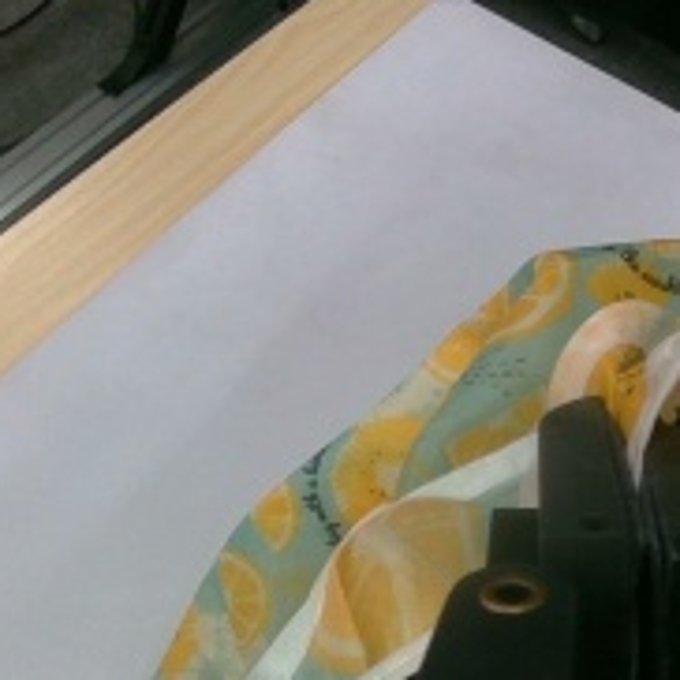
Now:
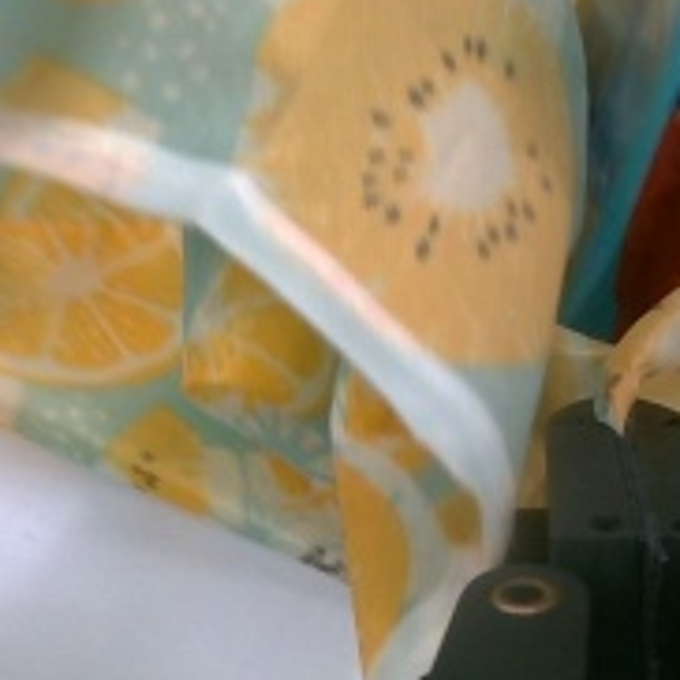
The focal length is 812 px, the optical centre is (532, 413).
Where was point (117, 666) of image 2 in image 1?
out of view
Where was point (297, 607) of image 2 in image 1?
out of view
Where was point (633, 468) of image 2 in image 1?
on the gripper
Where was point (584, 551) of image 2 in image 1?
on the gripper
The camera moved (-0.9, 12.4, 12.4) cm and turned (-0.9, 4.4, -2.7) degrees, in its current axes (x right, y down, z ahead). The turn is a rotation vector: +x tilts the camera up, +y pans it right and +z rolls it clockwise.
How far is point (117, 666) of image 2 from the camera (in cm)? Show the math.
In image 1: out of view, so can't triangulate
Depth ≈ 14.5 cm
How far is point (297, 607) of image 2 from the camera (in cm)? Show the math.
In image 1: out of view, so can't triangulate
Depth ≈ 15.7 cm
